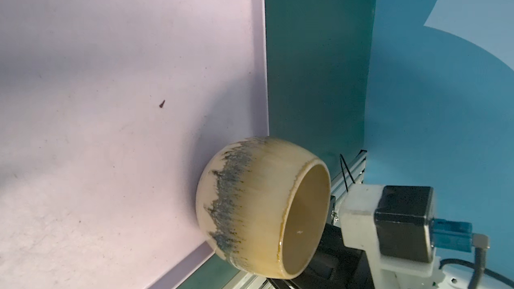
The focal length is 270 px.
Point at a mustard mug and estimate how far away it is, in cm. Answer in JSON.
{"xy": [255, 204], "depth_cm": 18.0}
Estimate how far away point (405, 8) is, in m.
0.507
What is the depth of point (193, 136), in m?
0.214
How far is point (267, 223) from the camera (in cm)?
17.5
